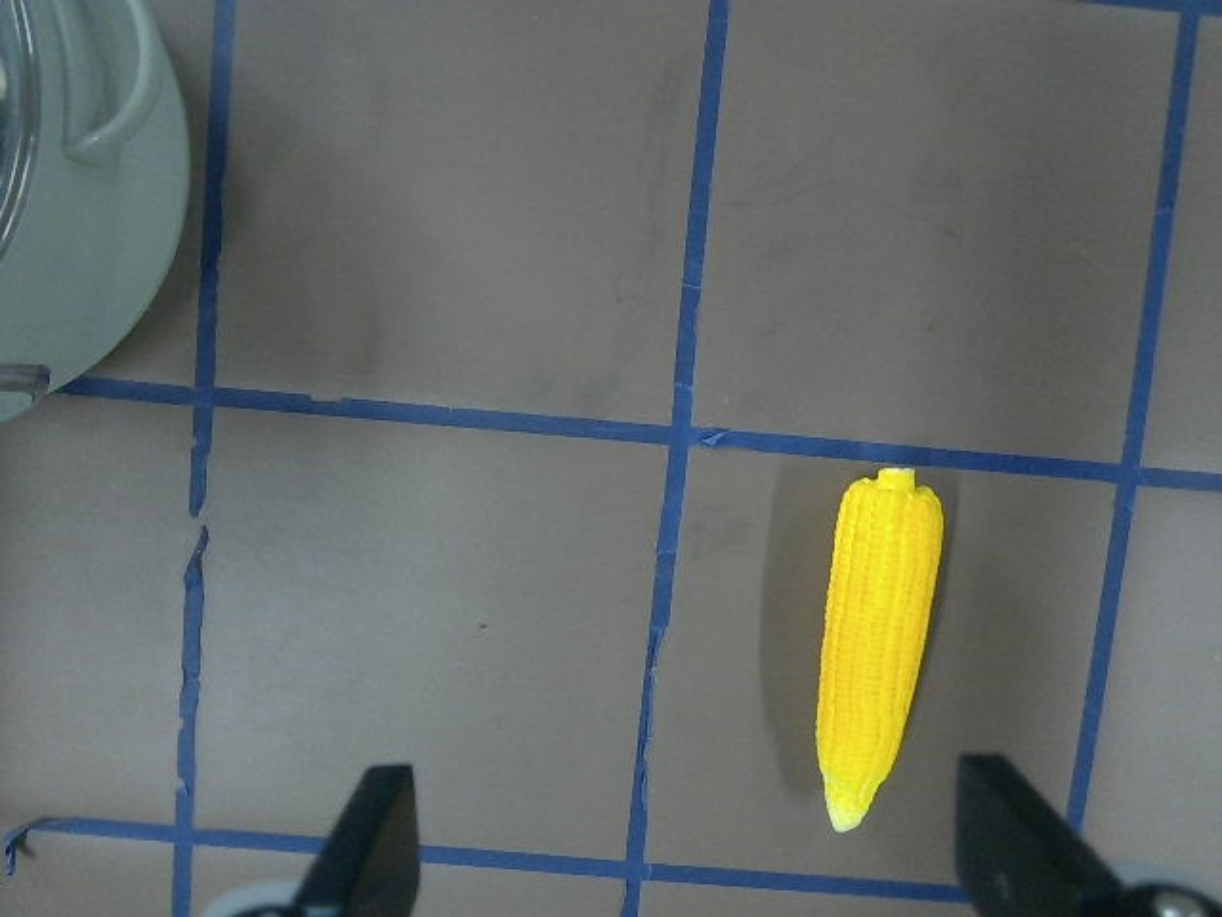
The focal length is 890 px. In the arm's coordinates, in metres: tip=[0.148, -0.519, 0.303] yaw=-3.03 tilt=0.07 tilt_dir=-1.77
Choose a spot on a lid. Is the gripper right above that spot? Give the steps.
Lid: at (20, 81)
Where the gripper would land: (631, 552)
Offset right in the picture ~ -0.213 m
Offset up in the picture ~ 0.190 m
Picture right, in the arm's axes = (cos(yaw), sin(yaw)) = (cos(-3.03), sin(-3.03)) = (-0.994, -0.111)
Picture up, in the arm's axes = (-sin(yaw), cos(yaw)) = (0.111, -0.994)
Move = offset right * picture right + offset up * picture up = -0.213 * (-0.994, -0.111) + 0.190 * (0.111, -0.994) = (0.233, -0.165) m
Goal = tip + move = (0.148, -0.519) + (0.233, -0.165) = (0.381, -0.684) m
Distance to move = sqrt(0.233**2 + (-0.165)**2) = 0.286 m
Lined up (within 0.02 m)? 0.286 >= 0.02, so no
